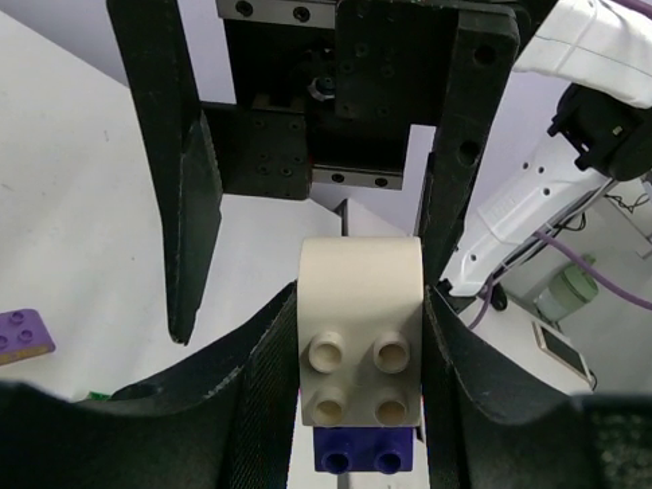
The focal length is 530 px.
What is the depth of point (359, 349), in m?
0.132
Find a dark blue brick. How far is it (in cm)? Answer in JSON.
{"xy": [364, 450], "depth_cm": 14.5}
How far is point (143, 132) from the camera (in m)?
0.177
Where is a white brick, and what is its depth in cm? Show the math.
Pixel: (362, 309)
Opposite edges: (360, 238), (360, 427)
Size in pixels = 427 - 238 = 189 px
True size ~ 4.9 cm
Depth = focal length * true size / size in pixels = 530 * 4.9 / 189 = 13.7 cm
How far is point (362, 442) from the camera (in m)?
0.144
